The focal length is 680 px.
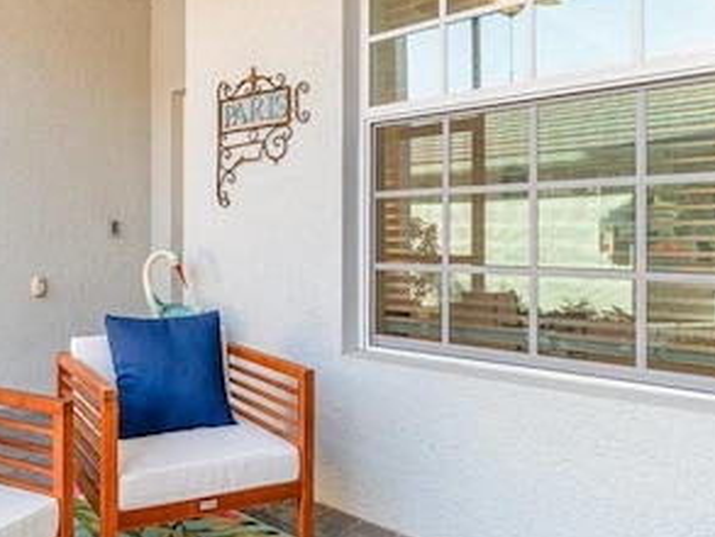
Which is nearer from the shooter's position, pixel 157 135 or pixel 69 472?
pixel 69 472

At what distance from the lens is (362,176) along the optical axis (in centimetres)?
294

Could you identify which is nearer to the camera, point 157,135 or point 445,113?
point 445,113

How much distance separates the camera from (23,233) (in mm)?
4143

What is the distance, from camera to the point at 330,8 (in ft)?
9.49

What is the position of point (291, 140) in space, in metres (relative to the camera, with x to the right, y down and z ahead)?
(-0.31, -0.58, 3.03)

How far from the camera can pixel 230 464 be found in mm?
2236

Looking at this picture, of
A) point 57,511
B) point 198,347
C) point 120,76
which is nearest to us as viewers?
point 57,511

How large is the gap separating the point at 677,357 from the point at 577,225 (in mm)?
506

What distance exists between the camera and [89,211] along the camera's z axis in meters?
4.53

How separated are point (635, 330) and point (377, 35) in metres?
1.51

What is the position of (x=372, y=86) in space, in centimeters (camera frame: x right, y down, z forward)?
(4, -78, 292)

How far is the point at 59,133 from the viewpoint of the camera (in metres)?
4.34

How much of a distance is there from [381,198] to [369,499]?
1238mm

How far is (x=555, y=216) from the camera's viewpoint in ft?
8.35

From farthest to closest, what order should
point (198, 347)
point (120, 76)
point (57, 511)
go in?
point (120, 76) > point (198, 347) > point (57, 511)

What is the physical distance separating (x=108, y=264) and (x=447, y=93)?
2987mm

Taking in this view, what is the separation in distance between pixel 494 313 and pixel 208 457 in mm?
1181

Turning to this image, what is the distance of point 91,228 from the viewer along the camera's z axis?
4.55m

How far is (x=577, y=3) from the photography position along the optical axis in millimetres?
2464

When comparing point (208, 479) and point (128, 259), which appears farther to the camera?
point (128, 259)

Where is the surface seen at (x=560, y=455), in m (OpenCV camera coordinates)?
(0.63, 0.61, 2.44)

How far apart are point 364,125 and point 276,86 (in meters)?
0.48
